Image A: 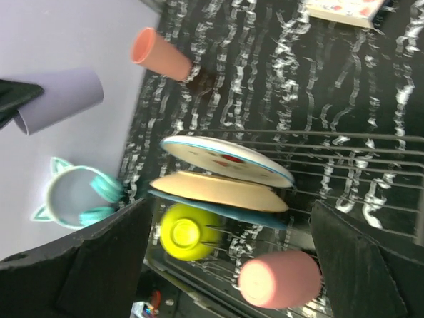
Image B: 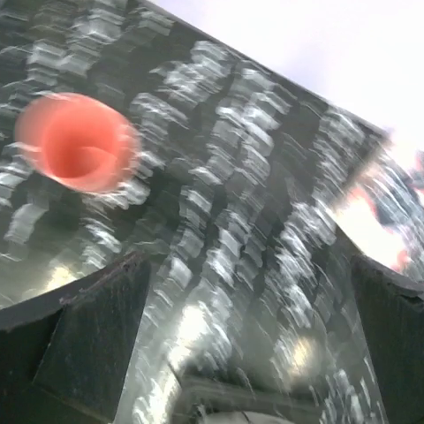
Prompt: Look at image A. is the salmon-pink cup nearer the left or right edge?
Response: Right

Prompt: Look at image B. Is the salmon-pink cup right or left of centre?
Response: Left

